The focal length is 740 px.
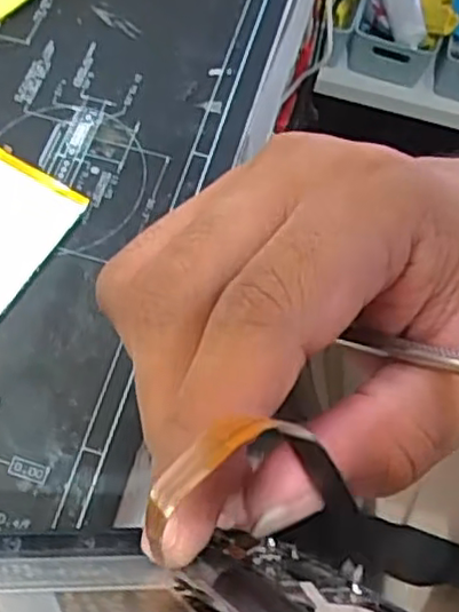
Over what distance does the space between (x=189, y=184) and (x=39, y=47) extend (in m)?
0.099

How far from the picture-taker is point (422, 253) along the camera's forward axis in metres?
0.168

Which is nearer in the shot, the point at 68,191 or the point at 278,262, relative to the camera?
the point at 278,262

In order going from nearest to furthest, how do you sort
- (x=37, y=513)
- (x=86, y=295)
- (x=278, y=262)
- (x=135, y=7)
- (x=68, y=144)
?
(x=278, y=262) → (x=37, y=513) → (x=86, y=295) → (x=68, y=144) → (x=135, y=7)

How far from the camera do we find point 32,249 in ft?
0.923

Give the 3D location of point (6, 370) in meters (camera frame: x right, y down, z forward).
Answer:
(-0.080, 0.023, 0.263)

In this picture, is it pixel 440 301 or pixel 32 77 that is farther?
pixel 32 77

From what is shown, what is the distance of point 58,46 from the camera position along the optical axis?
32.4 cm

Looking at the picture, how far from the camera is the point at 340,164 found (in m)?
0.168

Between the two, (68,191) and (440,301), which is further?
(68,191)

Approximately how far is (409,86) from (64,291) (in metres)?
0.764

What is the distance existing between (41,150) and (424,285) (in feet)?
0.621

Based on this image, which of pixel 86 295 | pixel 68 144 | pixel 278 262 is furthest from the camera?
pixel 68 144

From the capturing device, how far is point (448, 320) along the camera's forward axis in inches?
6.91

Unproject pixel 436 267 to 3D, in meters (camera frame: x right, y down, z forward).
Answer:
(0.046, -0.009, 0.170)

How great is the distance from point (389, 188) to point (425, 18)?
0.828 m

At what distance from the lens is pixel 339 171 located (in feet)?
0.547

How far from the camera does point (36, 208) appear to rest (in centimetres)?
28.8

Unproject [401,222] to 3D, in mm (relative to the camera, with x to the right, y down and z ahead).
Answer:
(37, -18, 161)

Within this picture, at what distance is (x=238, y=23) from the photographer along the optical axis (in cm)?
34.2

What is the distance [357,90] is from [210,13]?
25.31 inches

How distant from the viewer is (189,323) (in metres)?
0.154
